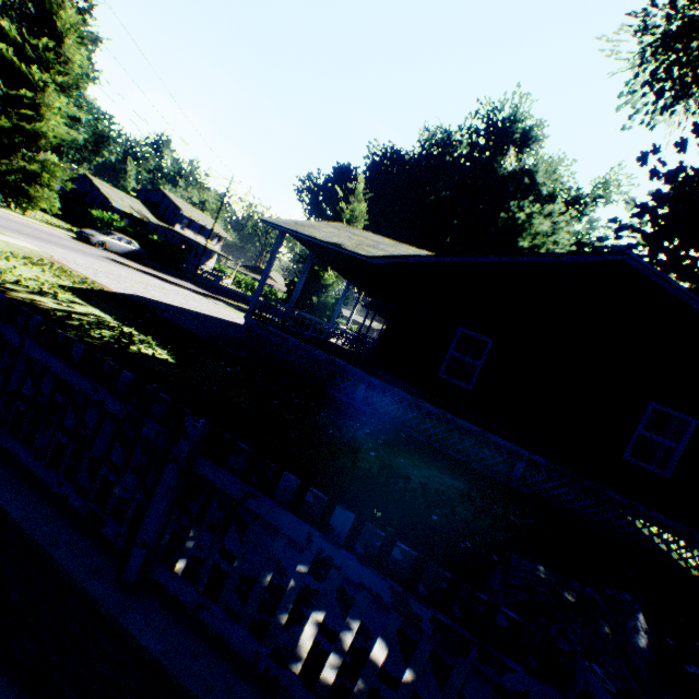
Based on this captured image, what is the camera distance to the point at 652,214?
1248cm

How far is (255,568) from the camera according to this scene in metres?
2.20

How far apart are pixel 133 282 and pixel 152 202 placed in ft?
158

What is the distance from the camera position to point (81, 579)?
7.86 ft

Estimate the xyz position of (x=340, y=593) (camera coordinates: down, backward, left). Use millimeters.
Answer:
(1412, -2021, 54)

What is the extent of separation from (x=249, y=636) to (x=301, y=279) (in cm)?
1374

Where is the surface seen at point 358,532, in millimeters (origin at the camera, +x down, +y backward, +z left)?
(2750, -5254, -140)

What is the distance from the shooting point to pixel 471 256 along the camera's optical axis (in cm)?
984

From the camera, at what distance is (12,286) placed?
8234mm

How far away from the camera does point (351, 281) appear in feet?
61.8

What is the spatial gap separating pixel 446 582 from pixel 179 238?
62722 mm

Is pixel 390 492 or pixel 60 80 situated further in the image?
pixel 60 80

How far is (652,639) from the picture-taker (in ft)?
15.2

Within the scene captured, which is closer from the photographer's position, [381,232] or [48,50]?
[48,50]

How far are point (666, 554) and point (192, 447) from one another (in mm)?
13165

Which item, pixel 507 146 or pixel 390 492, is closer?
pixel 390 492

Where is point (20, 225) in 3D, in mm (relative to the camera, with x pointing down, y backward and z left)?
(-7155, -20172, 19006)

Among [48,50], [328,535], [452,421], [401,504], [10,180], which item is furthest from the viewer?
[10,180]

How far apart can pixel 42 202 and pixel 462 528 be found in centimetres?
3683

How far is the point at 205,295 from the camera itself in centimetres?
2550

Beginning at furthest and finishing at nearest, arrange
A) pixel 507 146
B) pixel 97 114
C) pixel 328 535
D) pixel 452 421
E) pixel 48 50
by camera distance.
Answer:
pixel 507 146, pixel 97 114, pixel 48 50, pixel 452 421, pixel 328 535

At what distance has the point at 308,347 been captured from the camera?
38.6 feet

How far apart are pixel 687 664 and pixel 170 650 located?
648 cm
